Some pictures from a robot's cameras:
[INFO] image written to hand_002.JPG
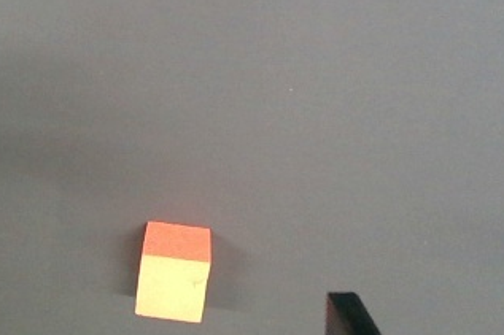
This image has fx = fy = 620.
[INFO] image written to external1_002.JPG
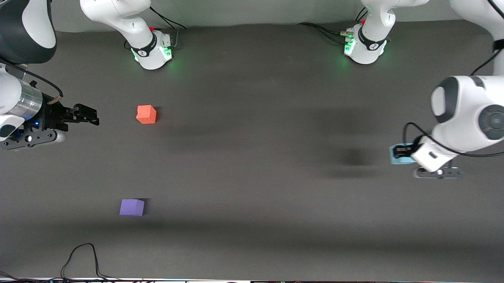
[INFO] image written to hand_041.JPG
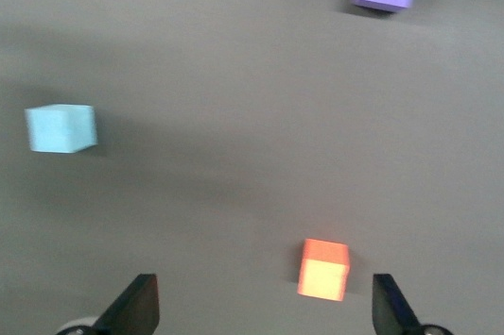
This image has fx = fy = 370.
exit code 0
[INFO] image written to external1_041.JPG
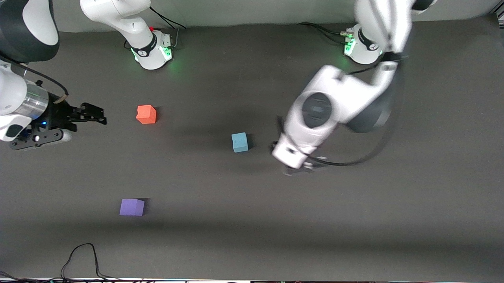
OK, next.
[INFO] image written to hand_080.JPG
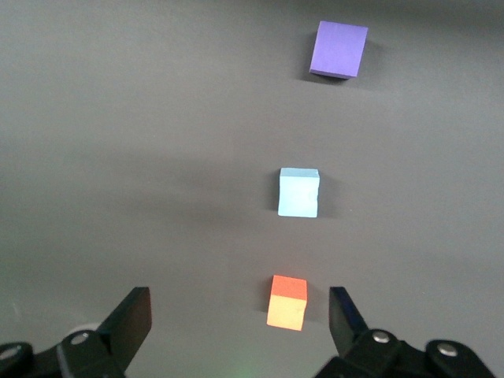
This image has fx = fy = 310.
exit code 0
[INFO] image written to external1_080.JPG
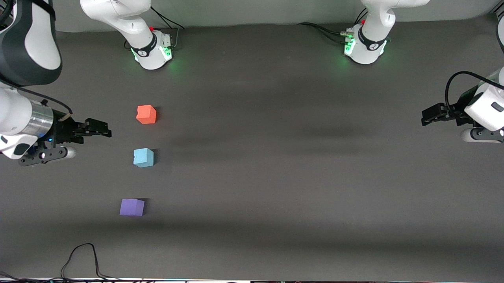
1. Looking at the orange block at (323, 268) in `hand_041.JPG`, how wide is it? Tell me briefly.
Just about 71 millimetres.
